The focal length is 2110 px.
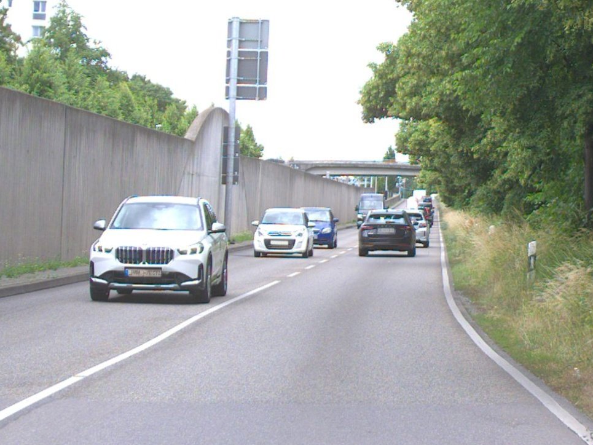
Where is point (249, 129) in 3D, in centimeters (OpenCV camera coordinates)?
(-164, -323, 7406)

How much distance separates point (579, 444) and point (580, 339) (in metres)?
9.18

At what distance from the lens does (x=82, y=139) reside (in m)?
43.2

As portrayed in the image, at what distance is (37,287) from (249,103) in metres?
40.7

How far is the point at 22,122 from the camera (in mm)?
37177

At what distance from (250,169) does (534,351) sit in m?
52.8

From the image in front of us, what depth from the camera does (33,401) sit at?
1592 centimetres

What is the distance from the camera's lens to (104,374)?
734 inches

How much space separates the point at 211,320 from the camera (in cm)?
2692

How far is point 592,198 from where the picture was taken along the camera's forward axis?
126ft

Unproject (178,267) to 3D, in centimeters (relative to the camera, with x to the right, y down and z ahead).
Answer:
(-181, 69, 3229)

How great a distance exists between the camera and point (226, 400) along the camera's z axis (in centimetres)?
1618

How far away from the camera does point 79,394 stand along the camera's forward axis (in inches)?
653

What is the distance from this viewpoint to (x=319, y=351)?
70.8 feet

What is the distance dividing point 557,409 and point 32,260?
76.2ft

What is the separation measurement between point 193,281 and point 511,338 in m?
9.40

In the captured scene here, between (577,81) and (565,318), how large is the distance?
12428mm

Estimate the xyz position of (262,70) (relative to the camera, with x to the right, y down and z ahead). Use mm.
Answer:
(-1183, -5329, 74274)
